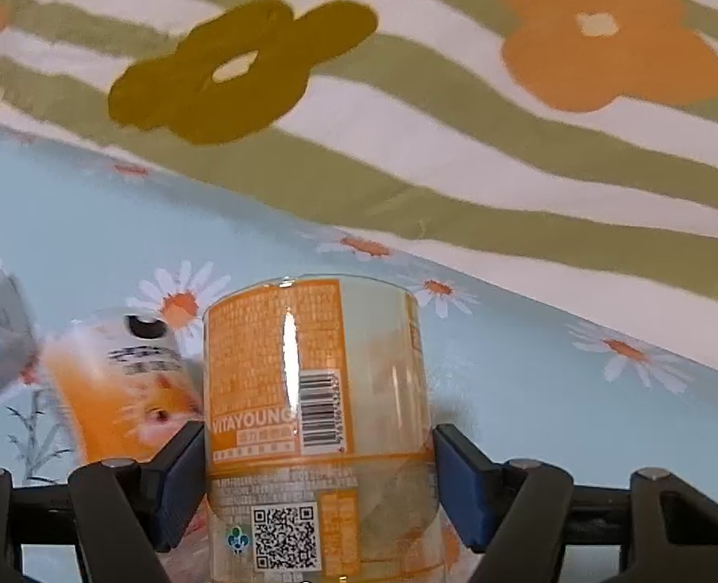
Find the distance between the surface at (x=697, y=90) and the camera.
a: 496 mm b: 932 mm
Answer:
a
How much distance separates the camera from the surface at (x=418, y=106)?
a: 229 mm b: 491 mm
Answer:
b
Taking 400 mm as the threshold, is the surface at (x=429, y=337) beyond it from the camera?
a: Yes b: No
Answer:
b
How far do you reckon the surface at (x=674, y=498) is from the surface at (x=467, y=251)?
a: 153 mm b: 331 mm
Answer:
b
